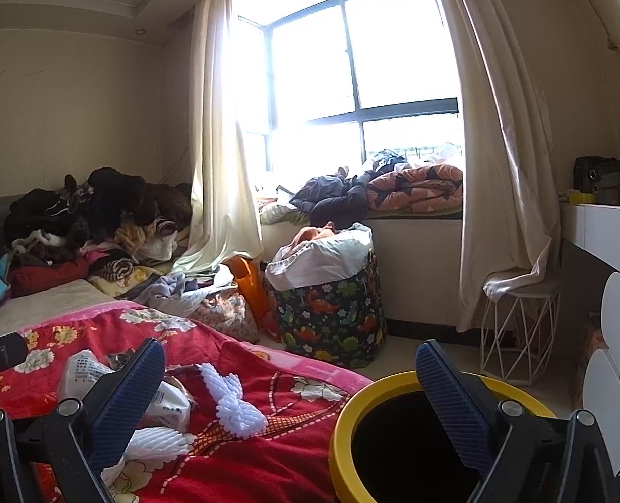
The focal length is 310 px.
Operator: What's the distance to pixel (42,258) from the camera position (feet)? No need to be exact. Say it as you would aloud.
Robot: Four feet.
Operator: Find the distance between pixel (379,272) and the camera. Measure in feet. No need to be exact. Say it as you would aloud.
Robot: Five feet.
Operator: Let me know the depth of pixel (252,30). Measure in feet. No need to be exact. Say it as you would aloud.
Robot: Eight feet.
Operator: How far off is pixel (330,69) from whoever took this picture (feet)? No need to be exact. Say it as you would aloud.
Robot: Eight feet.
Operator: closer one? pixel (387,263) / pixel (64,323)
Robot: Pixel (64,323).
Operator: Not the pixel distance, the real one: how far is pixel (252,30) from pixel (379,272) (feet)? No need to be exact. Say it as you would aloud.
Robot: Nine feet.
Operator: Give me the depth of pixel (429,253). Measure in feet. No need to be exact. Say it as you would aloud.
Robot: Five feet.
